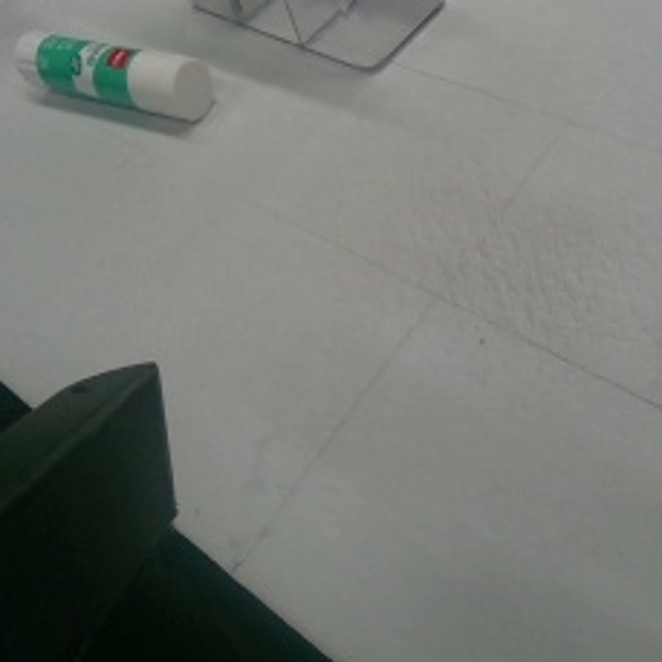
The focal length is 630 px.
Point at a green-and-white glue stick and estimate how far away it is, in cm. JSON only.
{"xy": [148, 79], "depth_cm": 26.4}
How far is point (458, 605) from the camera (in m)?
0.171
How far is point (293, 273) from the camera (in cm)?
23.3
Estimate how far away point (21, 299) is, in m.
0.248
